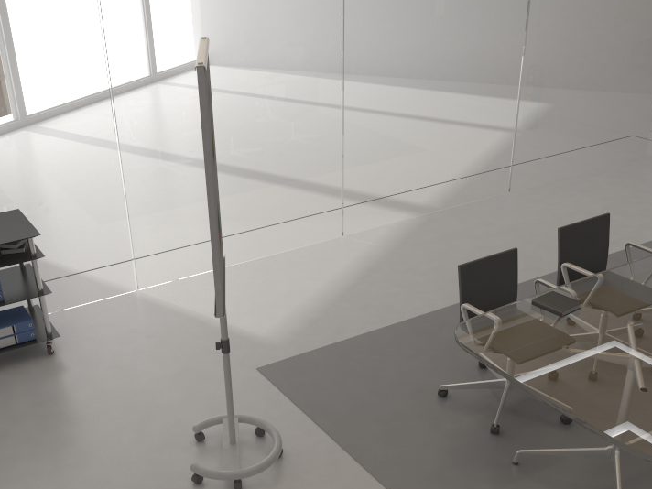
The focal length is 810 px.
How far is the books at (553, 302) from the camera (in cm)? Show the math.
Endpoints: (534, 297), (576, 310)
True size ≈ 22.3 cm
Size in pixels = √((576 − 534)² + (310 − 297)²) = 44 px
Distance from the camera = focal length × true size ÷ size in pixels = 810 × 22.3 ÷ 44 = 410.5 cm
